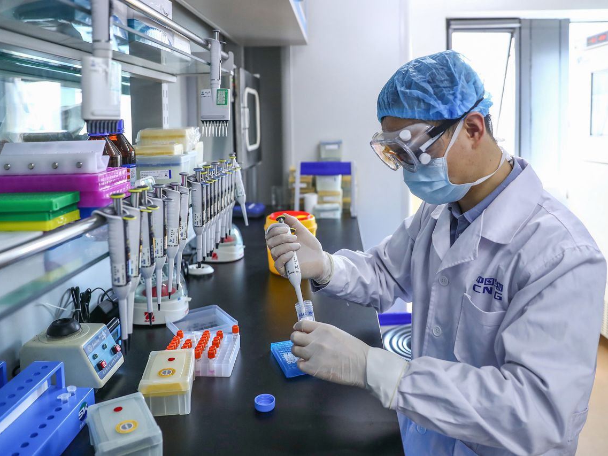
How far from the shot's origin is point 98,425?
98 centimetres

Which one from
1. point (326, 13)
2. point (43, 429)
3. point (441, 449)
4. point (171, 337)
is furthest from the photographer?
point (326, 13)

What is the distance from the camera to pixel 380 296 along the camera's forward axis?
1.63 m

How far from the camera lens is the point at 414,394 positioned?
1.04 meters

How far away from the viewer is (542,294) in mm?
1043

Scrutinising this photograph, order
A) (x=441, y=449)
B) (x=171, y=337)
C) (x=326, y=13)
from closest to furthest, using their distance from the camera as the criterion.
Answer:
(x=441, y=449) → (x=171, y=337) → (x=326, y=13)

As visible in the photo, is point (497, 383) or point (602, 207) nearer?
point (497, 383)

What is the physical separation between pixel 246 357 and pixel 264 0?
143 centimetres

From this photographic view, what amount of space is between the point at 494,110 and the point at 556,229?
10.7ft

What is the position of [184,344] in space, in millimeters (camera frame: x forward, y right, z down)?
(1390, -314, 308)

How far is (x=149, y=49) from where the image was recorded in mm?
1603

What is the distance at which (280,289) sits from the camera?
202 cm

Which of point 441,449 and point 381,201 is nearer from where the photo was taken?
point 441,449

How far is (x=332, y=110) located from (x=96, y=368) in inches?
109

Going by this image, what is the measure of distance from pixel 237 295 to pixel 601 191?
3.03 meters

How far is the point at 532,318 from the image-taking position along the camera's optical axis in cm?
102

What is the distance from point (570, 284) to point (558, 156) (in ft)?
11.8

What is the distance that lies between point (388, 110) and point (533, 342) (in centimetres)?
65

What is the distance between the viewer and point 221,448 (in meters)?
1.03

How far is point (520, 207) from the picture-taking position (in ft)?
4.04

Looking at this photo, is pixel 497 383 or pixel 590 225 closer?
pixel 497 383

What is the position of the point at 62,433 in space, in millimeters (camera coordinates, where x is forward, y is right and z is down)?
(1023, -467, 398)

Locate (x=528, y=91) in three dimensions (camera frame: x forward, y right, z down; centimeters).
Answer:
(409, 177, -108)
